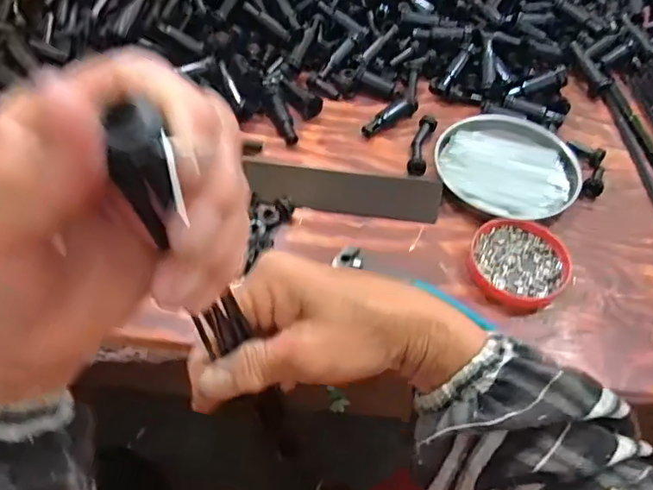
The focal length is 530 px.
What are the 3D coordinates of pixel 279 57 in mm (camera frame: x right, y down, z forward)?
(-52, -210, 600)

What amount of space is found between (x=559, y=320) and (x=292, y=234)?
23.1 centimetres

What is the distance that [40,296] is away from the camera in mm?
173

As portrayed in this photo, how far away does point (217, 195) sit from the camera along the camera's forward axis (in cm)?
15.7

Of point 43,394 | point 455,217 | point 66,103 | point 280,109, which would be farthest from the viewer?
point 280,109

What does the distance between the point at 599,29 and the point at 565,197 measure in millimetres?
291

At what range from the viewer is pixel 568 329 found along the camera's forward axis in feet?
1.375

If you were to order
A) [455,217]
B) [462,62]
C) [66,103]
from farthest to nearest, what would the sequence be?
1. [462,62]
2. [455,217]
3. [66,103]

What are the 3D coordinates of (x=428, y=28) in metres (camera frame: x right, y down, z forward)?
(0.116, -0.247, 0.607)

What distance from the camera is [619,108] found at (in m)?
0.599

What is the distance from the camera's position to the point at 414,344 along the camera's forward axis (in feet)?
0.859

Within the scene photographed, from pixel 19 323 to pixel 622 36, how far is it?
702 millimetres

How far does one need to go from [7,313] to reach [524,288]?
36.9cm

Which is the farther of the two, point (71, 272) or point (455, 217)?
point (455, 217)

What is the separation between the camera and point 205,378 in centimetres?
26.3

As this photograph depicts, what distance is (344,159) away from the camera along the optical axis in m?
0.528

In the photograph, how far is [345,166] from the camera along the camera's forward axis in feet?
1.690

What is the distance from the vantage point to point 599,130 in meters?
0.569

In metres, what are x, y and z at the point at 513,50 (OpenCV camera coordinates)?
(0.219, -0.228, 0.620)

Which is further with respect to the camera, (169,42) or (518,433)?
(169,42)

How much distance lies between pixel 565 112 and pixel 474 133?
0.110m

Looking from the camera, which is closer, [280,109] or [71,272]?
[71,272]

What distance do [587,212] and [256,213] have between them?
0.311m
